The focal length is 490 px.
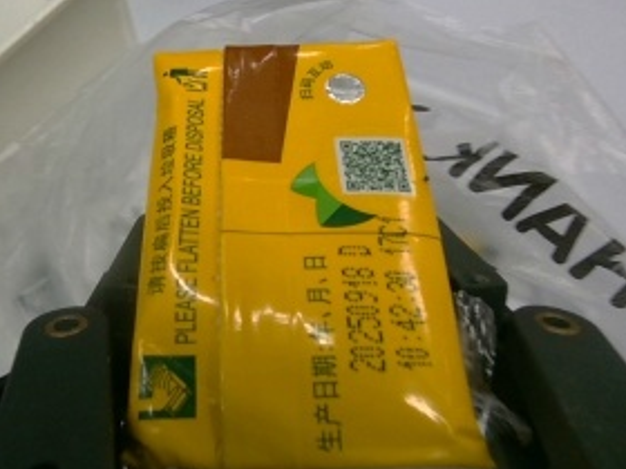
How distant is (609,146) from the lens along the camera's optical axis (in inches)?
8.20

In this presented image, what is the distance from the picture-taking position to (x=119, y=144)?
0.22 m

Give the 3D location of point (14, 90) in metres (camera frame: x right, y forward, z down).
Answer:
(-0.129, 0.194, -0.062)

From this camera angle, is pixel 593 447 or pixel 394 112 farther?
pixel 394 112

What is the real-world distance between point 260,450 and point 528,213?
178mm

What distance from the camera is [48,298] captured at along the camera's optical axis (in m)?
0.22

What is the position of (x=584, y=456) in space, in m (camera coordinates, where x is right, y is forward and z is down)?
(0.028, 0.055, 0.023)

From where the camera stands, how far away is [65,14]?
19.3cm

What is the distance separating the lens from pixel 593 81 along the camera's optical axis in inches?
10.60

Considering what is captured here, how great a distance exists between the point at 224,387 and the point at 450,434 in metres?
0.03

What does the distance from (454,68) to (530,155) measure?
7.2 centimetres

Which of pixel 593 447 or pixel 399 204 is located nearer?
pixel 593 447

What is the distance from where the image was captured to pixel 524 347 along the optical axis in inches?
2.84

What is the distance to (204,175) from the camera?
0.255 feet

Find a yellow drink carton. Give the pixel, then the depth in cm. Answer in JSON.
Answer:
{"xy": [291, 262], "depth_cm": 7.3}

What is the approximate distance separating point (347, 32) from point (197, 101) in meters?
0.14

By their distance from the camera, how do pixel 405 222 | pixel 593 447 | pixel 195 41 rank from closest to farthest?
pixel 593 447
pixel 405 222
pixel 195 41

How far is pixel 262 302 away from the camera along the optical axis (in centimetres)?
7.0
